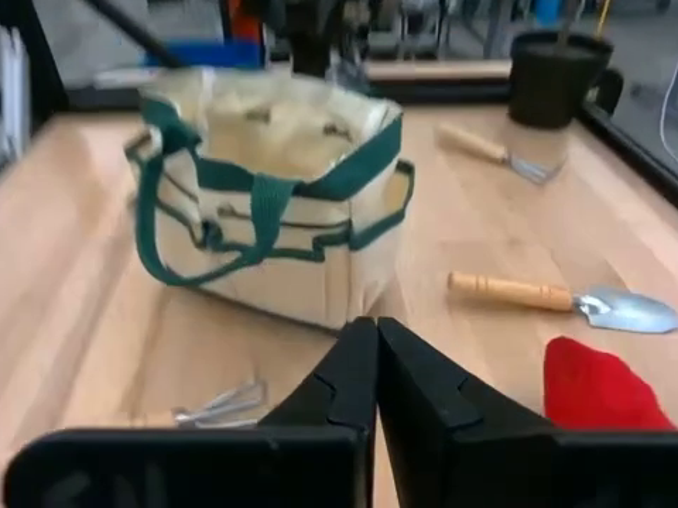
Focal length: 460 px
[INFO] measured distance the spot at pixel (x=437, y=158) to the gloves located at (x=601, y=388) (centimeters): 35.2
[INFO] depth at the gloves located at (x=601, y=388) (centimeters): 24.8
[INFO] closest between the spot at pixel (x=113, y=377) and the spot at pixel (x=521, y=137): spot at pixel (x=113, y=377)
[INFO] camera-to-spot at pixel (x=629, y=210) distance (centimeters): 46.7
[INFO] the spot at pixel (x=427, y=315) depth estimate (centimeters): 35.4
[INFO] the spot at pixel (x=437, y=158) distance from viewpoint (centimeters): 54.6
